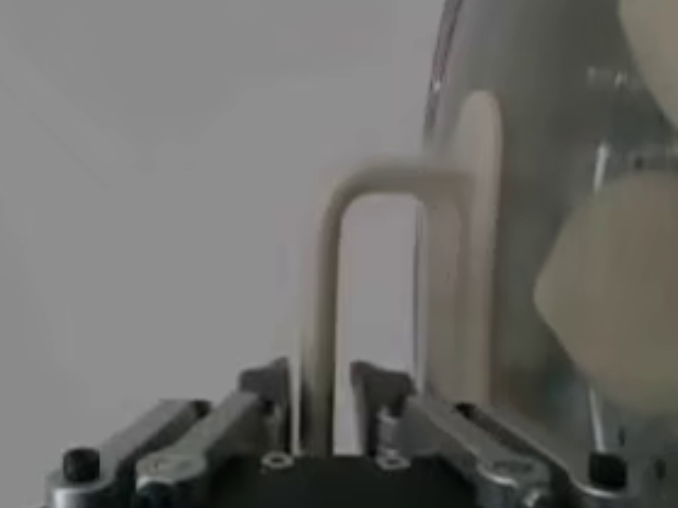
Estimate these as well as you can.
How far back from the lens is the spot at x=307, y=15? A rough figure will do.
approx. 0.50 meters

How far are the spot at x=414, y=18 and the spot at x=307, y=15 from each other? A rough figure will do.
approx. 0.07 meters

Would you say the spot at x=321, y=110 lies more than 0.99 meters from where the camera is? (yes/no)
no

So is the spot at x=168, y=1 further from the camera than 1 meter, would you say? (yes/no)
no

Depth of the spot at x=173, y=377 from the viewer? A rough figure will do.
approx. 0.48 meters

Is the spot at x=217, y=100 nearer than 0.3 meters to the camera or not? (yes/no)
no

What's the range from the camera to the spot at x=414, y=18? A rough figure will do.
approx. 0.51 meters

